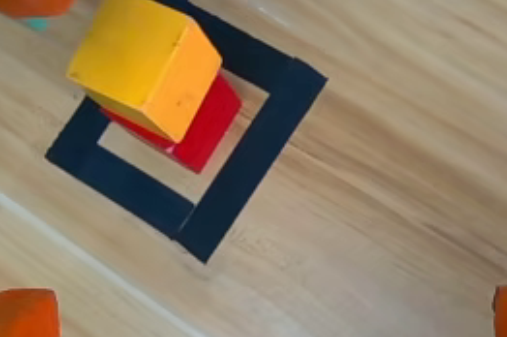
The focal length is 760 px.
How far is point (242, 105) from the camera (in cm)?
35.7
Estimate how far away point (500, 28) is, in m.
0.333
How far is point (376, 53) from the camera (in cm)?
34.5
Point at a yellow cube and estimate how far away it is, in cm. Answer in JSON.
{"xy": [146, 61], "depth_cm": 28.1}
